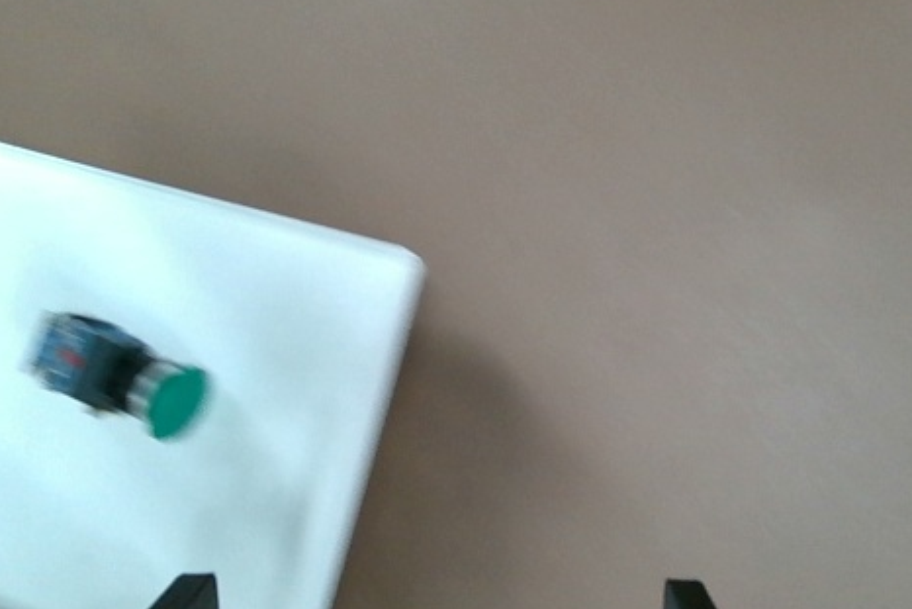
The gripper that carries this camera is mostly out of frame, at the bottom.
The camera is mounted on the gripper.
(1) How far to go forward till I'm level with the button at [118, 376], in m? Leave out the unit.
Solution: 0.195
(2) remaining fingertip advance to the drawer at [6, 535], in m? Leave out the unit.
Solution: 0.224
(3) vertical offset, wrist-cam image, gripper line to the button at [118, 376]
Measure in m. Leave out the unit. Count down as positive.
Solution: -0.012
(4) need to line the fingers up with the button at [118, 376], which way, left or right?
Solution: left
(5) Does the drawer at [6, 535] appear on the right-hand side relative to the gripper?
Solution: No
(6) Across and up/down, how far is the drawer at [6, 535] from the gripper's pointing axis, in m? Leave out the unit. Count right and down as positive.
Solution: -0.244, 0.078
